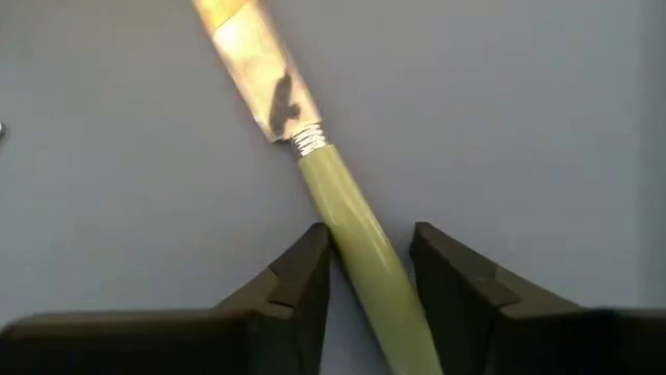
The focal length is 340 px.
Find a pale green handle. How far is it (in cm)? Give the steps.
Pixel: (382, 285)
Opposite edges: (348, 275), (396, 254)
Apparent size = √((396 − 348)² + (275 − 254)²) = 52 px
Physical size ≈ 1.5 cm
Depth = focal length × physical size ÷ apparent size = 340 × 1.5 ÷ 52 = 9.8 cm
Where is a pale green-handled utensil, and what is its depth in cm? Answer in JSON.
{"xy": [236, 22], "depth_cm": 10.3}
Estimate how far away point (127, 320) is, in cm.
3.4
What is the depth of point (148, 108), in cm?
11.1
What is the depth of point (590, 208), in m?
0.107
